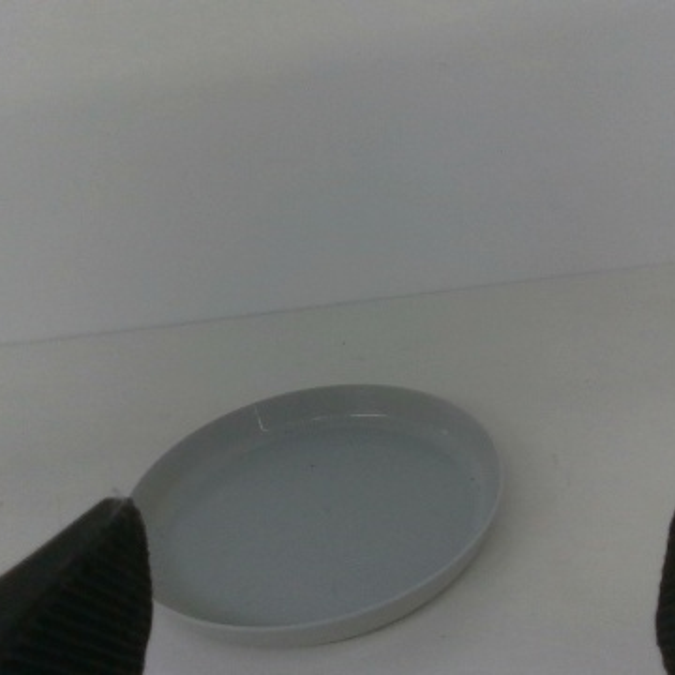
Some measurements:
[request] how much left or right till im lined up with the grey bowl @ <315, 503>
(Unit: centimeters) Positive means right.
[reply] -3.0
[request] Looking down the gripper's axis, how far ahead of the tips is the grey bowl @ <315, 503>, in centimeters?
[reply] 27.0
